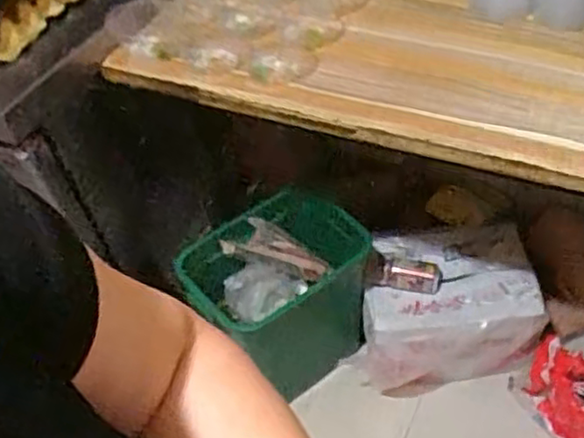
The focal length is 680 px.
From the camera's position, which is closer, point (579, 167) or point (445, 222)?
point (579, 167)

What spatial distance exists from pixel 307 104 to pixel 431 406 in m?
0.763

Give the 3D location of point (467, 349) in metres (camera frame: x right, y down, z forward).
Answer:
(0.381, 0.283, 1.430)

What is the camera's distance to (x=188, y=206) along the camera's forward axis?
4.593ft

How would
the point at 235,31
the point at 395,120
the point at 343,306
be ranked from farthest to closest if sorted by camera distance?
the point at 343,306 > the point at 235,31 > the point at 395,120

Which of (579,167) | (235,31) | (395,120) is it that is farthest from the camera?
(235,31)

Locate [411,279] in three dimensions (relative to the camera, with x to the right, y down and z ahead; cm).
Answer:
(24.9, 12.6, 140.7)

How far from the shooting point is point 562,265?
57.76 inches

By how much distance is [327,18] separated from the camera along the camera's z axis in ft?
3.984

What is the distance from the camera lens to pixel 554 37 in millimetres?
1135

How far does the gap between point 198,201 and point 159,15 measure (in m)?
0.340

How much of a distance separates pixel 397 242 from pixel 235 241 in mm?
358

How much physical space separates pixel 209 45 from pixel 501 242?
0.699m

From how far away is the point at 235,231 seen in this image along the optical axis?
137.3cm

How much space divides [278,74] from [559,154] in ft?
1.488

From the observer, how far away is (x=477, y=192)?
4.869 ft

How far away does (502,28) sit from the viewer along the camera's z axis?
115.1 cm

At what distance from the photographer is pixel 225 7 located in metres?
1.254

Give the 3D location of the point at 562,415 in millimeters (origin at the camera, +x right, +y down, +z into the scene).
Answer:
(557, 406, 1310)

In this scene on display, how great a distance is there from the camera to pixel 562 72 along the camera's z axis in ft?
3.486

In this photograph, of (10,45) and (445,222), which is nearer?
(10,45)

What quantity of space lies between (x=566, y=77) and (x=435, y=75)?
20.7 centimetres

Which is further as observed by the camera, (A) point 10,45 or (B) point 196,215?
(B) point 196,215
